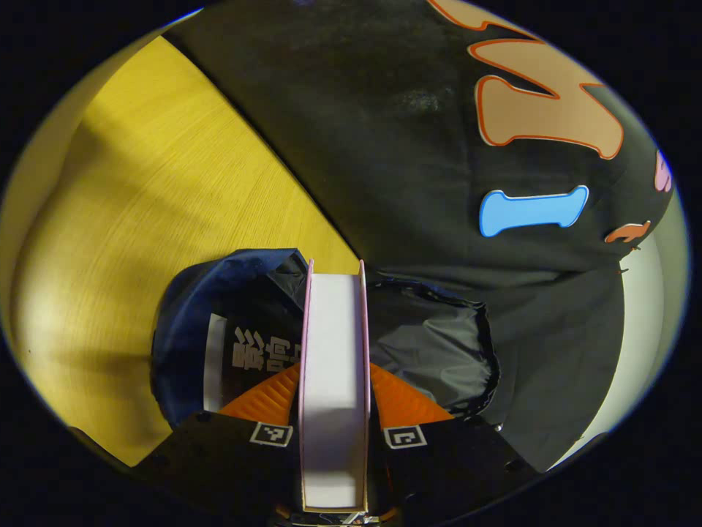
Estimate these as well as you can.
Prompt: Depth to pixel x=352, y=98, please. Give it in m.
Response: 0.23

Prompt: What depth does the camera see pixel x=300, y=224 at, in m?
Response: 0.41

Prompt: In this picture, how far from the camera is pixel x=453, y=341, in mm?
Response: 234

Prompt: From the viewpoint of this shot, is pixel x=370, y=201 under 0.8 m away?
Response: Yes

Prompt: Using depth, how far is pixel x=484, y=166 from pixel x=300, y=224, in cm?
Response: 34

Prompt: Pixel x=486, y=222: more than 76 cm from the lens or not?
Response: No

